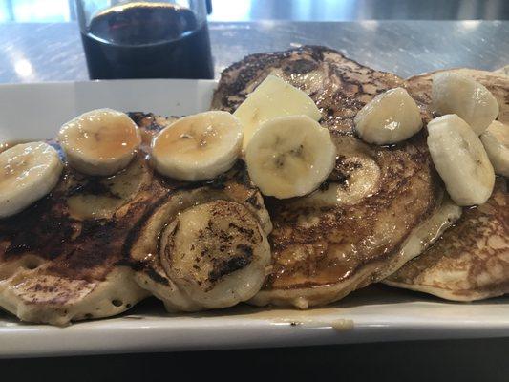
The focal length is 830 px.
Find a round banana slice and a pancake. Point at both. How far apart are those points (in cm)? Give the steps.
Round banana slice: pixel (216, 253), depth ≈ 26.2 cm
Pancake: pixel (353, 190), depth ≈ 28.8 cm
Gap in the image plane ≈ 5.1 cm
Depth gap = 28.8 − 26.2 = 2.6 cm
Total distance = √(gap in the image plane² + depth gap²) = √(5.1² + 2.6²) = 5.7 cm
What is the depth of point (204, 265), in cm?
26.1
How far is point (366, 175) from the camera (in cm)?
29.2
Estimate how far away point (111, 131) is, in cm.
29.5
